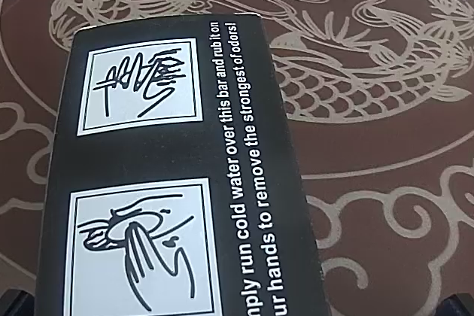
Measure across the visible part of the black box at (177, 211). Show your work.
True size ≈ 5.6 cm
Opposite edges: (43, 212), (308, 211)
Apparent size = sqrt((308 - 43)^2 + (212 - 211)^2) = 265 px
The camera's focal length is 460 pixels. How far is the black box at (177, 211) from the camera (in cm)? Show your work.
Depth = focal length * true size / apparent size = 460 * 5.6 / 265 = 9.7 cm
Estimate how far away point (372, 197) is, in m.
0.14
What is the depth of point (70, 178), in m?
0.10
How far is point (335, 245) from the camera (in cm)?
12.5
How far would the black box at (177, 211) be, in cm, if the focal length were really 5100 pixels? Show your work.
Depth = focal length * true size / apparent size = 5100 * 5.6 / 265 = 107.8 cm
